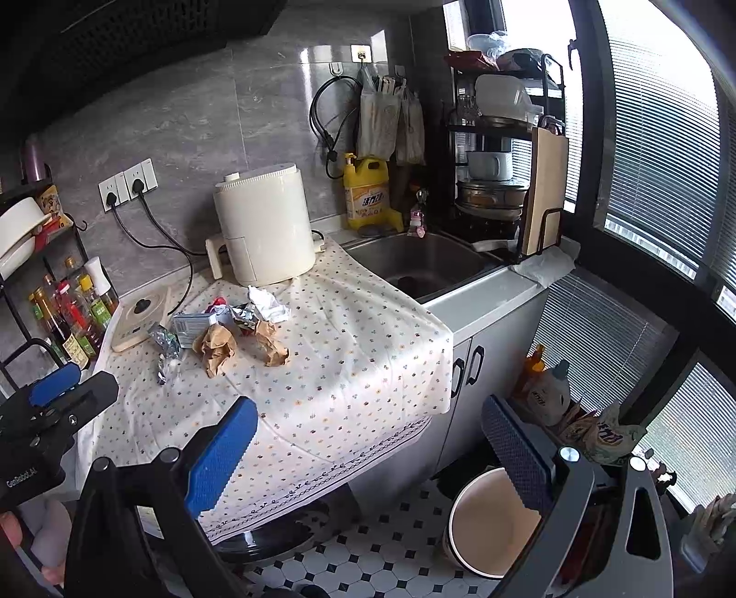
The range from the camera to the bin at pixel (490,525) is 506 millimetres.
The white tissue at pixel (267,306) has a depth from the camera of 510 millimetres.
A straight line from the bin at pixel (490,525) to pixel (154,359) would be 855 millimetres long.
Pixel (303,549) sits 805 millimetres from the camera.
The depth of pixel (294,330) is 496 millimetres.
Looking through the camera, pixel (282,300) is about 565 millimetres away.
